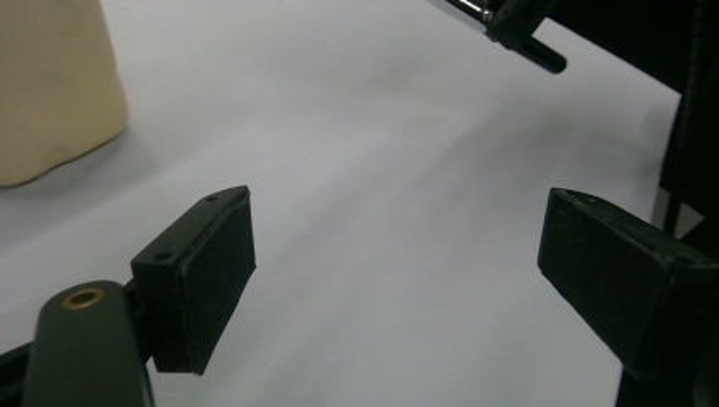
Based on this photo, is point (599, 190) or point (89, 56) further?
point (599, 190)

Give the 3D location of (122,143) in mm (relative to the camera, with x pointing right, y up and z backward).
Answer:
(-140, 36, -216)

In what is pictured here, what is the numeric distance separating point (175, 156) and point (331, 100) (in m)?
0.122

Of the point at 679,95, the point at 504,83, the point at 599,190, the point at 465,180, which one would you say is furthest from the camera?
the point at 679,95

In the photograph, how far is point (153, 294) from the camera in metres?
0.065

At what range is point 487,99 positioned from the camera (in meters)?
0.345

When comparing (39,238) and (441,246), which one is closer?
(39,238)

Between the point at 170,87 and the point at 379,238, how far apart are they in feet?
0.576

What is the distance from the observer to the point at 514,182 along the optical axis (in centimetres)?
28.7

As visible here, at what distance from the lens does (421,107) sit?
1.022 feet

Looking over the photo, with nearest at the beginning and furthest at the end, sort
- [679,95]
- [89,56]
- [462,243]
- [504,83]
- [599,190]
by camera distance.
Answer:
[89,56], [462,243], [599,190], [504,83], [679,95]

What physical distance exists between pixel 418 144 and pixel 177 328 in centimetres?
24.0

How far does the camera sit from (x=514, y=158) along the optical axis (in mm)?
305

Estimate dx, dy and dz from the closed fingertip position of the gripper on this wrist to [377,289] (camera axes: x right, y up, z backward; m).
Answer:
(0.000, -0.045, -0.093)

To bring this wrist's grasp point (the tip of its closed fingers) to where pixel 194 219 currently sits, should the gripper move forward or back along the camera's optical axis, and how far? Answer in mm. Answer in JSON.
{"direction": "back", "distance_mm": 31}

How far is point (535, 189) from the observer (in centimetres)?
28.9

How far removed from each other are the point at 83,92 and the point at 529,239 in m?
0.275

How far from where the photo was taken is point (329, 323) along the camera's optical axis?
0.187m

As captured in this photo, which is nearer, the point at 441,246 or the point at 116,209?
the point at 116,209

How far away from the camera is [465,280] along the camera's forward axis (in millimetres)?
223

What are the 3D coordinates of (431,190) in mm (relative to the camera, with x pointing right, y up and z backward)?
(50, 9, -259)

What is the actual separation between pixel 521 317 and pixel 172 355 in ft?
0.665

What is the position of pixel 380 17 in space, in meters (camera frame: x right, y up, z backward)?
(0.022, 0.194, -0.382)

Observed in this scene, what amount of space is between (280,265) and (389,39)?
0.865 feet

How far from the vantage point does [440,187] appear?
26.3 cm

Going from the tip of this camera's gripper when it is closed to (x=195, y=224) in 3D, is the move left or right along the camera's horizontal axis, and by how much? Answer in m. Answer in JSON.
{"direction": "left", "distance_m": 0.045}

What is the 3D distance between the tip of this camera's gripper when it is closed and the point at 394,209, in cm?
12.9
